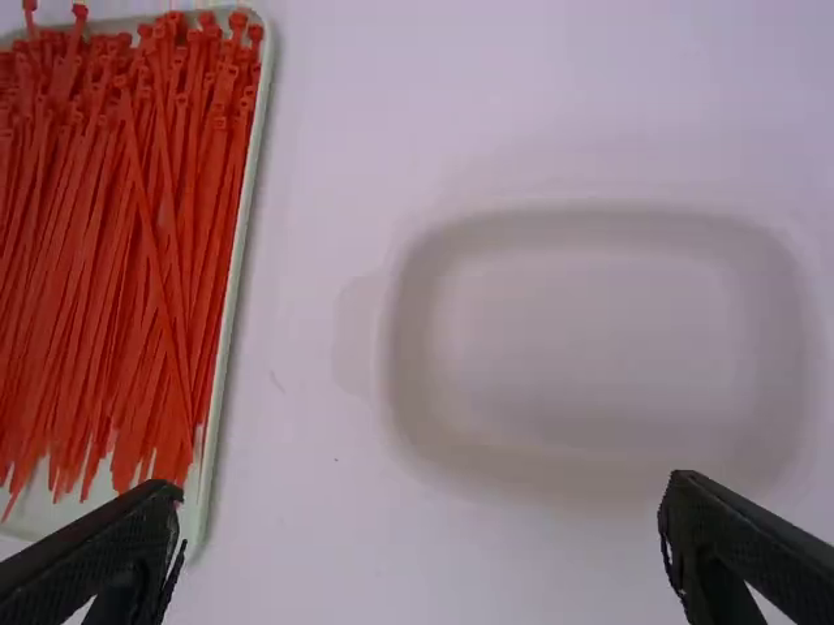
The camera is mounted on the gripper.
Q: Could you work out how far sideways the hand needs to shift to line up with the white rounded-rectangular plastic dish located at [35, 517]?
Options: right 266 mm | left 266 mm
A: left 266 mm
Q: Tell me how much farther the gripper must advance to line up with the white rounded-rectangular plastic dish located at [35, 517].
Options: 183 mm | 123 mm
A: 183 mm
